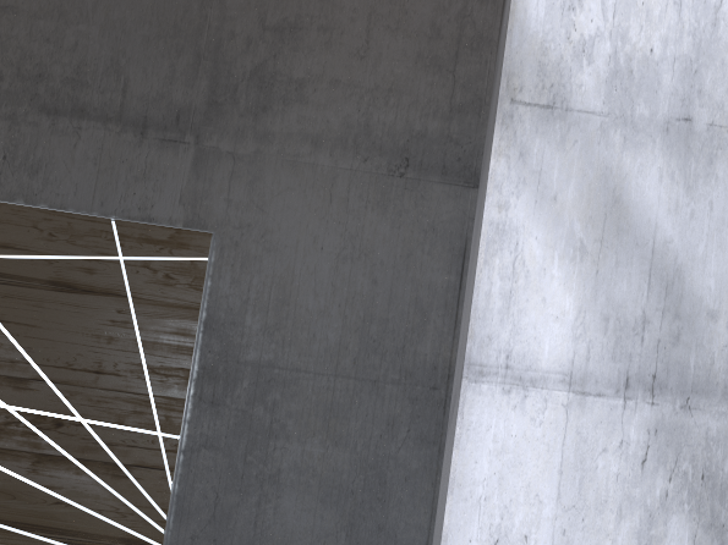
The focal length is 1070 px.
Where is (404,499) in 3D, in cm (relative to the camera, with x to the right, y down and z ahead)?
(17, 98, 461)

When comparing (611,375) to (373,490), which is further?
(373,490)

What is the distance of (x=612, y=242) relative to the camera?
53.2 inches

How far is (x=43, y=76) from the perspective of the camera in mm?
5225

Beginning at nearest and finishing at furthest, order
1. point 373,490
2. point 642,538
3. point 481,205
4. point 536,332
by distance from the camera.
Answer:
point 642,538 < point 536,332 < point 481,205 < point 373,490

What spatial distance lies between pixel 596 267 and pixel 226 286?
3681mm

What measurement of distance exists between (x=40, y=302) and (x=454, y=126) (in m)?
2.00

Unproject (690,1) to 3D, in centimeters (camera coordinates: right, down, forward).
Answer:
(42, -34, 144)

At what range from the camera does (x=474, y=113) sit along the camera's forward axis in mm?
5128

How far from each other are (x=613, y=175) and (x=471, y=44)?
396 cm

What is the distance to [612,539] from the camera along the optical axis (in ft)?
4.06

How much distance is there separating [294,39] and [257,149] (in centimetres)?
55

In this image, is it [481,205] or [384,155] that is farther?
[384,155]

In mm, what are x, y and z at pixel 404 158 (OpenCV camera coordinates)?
(189, -505, 5069)

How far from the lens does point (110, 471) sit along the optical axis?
4.65 meters

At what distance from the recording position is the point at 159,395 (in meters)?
4.75

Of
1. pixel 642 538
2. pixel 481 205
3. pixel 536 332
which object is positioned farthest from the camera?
pixel 481 205

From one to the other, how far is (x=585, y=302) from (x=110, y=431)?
370cm

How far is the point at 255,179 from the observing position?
16.6ft

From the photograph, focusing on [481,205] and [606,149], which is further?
[481,205]

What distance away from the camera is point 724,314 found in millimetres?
1318

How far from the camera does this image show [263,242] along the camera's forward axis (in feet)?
16.3

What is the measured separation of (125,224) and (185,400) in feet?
2.73
